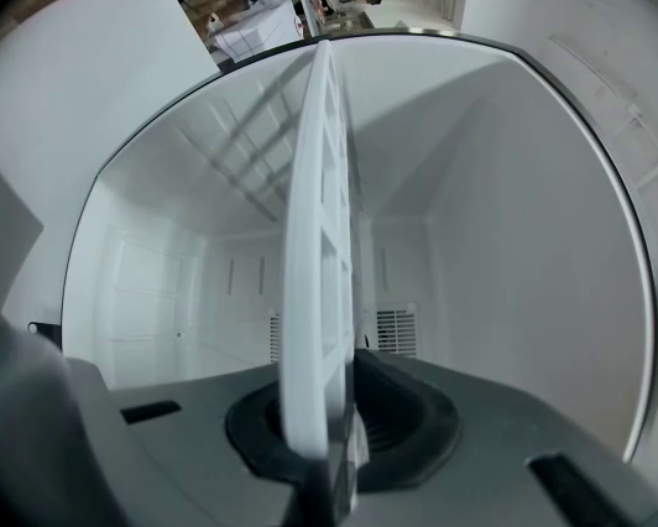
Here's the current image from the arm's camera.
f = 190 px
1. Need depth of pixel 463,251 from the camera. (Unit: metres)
0.140m.
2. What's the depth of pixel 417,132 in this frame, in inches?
4.4in.
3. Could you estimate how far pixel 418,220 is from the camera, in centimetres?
22.1cm.
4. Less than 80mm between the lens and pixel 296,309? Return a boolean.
True
